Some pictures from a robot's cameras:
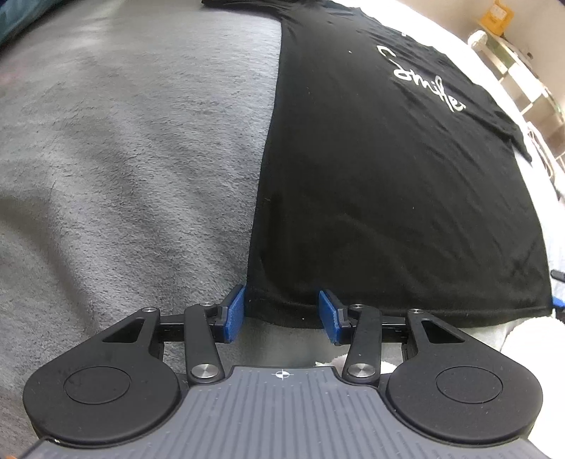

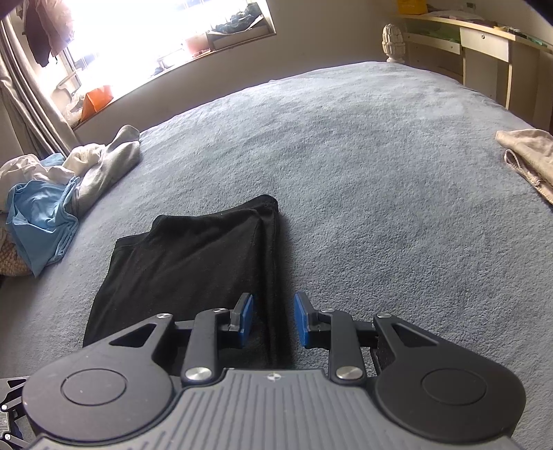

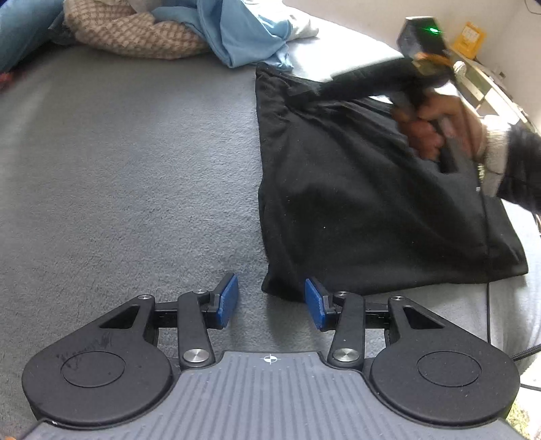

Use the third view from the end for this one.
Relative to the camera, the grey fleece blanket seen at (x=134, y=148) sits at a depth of 16.5cm.
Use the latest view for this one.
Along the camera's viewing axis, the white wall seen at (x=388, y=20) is 103.1cm out.
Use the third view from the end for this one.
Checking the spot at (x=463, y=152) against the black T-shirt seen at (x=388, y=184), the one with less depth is the black T-shirt seen at (x=388, y=184).
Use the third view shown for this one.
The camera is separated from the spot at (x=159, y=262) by 14.2cm.
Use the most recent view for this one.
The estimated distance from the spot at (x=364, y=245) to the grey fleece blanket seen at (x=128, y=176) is 18.7cm.
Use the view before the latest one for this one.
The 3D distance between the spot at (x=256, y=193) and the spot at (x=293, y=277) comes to 12.8cm.
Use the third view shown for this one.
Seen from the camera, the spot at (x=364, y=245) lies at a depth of 18.7cm.
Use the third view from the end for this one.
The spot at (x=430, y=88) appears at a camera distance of 32.6cm.
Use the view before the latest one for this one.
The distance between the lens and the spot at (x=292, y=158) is 32.9cm.
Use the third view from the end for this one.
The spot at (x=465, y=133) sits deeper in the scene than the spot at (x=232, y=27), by 5.0cm.
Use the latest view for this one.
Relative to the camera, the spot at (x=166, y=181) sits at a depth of 17.1cm.
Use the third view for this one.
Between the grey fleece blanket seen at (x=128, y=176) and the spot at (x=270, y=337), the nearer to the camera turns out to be the spot at (x=270, y=337).
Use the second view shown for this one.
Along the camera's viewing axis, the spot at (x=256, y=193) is 29.8cm out.
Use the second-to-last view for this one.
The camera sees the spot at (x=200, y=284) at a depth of 21.4cm.
